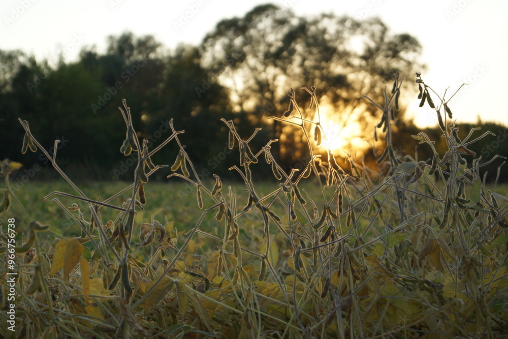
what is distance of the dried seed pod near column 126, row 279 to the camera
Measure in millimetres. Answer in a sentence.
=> From the viewpoint of this photo, the dried seed pod near column 126, row 279 is 913 millimetres away.
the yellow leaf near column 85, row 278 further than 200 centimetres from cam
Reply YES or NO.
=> NO
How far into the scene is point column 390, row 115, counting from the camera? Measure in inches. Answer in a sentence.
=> The range from the camera to point column 390, row 115 is 48.5 inches.
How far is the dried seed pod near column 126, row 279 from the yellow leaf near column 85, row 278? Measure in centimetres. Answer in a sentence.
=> A string stretched from the dried seed pod near column 126, row 279 to the yellow leaf near column 85, row 278 would measure 6.3 centimetres.
